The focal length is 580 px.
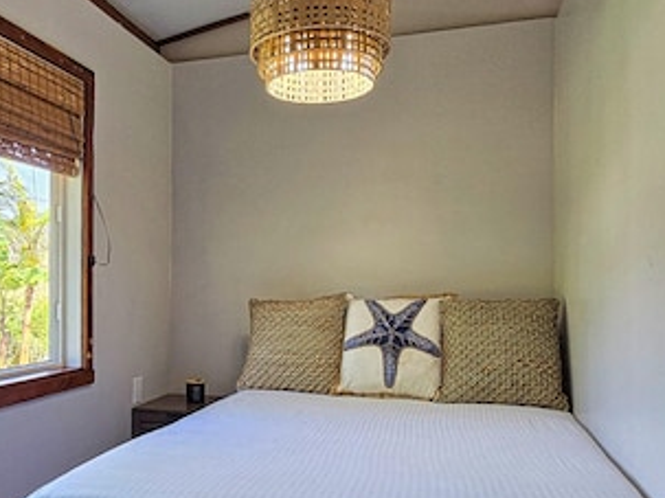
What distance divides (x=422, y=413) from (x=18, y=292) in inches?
60.8

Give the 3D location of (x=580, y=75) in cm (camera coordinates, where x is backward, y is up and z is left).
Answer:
(-221, 60, -86)

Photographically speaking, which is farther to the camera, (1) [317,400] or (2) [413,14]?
(2) [413,14]

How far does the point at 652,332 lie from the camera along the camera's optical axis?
1414 mm

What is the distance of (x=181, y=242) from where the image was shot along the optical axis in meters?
3.02

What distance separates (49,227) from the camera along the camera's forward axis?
220cm

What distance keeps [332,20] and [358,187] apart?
1.21m

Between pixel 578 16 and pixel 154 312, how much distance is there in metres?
2.19

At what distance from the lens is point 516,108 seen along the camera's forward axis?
2.76 metres

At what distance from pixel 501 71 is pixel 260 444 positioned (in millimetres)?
2027

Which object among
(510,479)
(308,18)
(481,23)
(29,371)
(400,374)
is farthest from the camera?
(481,23)

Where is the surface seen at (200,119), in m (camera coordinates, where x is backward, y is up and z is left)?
(-3.02, 0.67, 0.70)

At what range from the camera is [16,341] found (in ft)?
6.57

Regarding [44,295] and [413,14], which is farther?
[413,14]

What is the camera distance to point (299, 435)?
1.74m

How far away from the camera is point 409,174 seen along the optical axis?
2.84m

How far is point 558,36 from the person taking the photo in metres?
2.67

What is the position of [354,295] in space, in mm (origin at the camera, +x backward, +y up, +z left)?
(-2834, -231, -91)

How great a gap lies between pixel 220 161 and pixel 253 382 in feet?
3.87

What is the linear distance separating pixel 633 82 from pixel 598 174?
1.32 feet

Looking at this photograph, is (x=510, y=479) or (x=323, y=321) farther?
(x=323, y=321)

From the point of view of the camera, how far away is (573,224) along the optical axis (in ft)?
7.55

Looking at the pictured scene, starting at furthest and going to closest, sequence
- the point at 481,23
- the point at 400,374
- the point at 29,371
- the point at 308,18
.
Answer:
the point at 481,23, the point at 400,374, the point at 29,371, the point at 308,18
